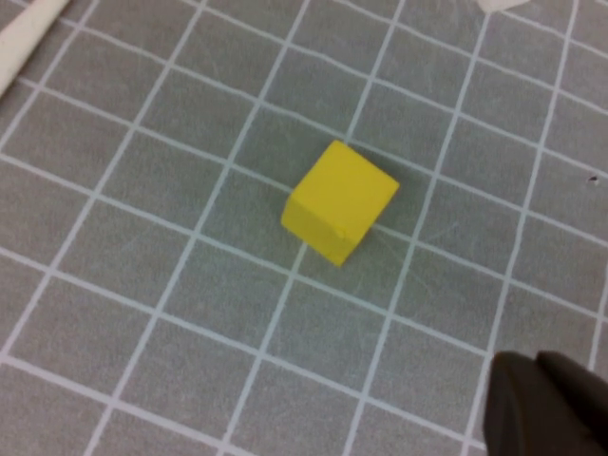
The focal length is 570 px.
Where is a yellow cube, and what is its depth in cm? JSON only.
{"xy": [339, 201], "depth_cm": 23.3}
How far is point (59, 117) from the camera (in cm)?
26.2
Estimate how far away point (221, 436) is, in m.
0.23
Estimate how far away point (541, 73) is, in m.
0.32
